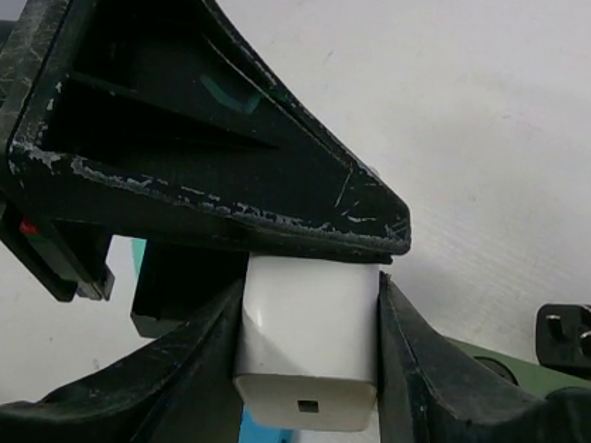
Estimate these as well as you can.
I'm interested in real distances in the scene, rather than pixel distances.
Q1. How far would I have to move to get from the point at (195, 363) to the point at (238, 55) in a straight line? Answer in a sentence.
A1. The segment joining the point at (195, 363) and the point at (238, 55) has a length of 8.0 centimeters.

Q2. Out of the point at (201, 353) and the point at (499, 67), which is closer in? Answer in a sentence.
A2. Measured from the camera, the closer of the point at (201, 353) and the point at (499, 67) is the point at (201, 353).

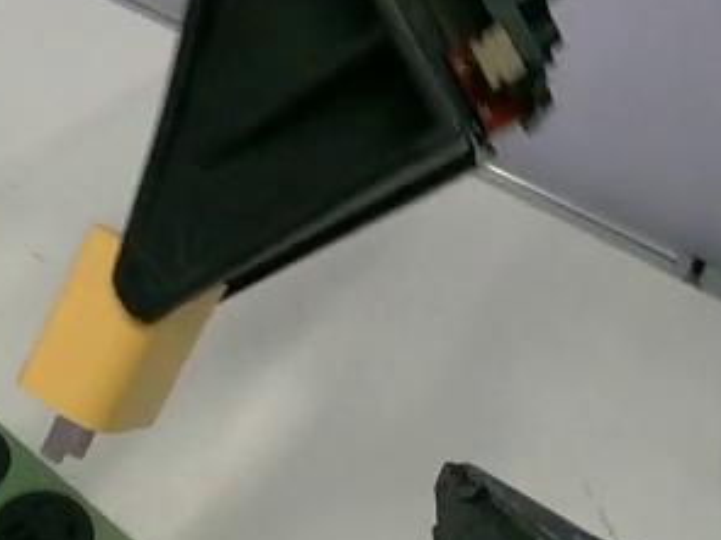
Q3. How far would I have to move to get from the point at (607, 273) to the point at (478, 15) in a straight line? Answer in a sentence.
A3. The segment joining the point at (607, 273) and the point at (478, 15) has a length of 44.5 centimeters.

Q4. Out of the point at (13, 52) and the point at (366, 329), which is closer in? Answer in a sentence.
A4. Measured from the camera, the closer of the point at (13, 52) and the point at (366, 329) is the point at (366, 329).

